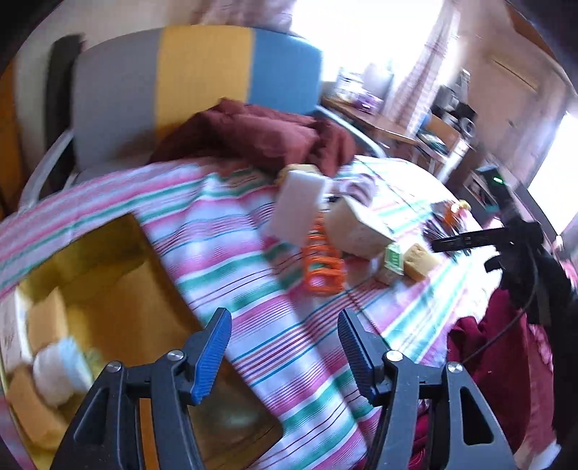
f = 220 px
The distance from the camera to the surface at (290,127) exceeds that to the surface at (347,290) by 13 cm.
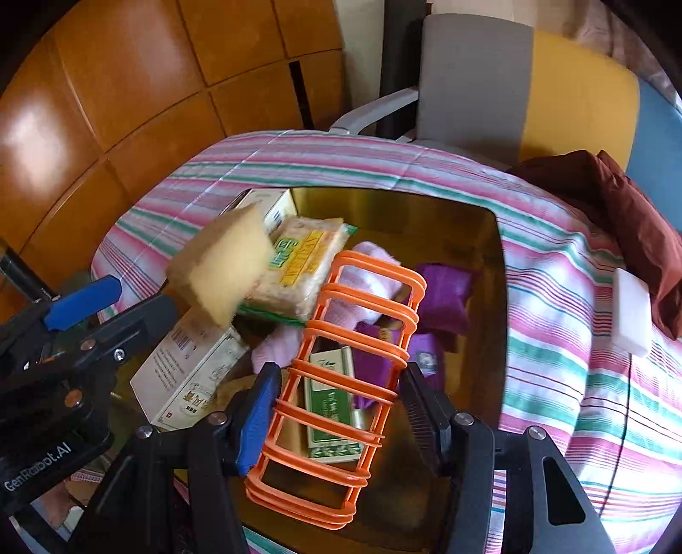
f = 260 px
The distance from the camera to the surface at (561,287) exceeds that to the surface at (188,270) by 6 cm.
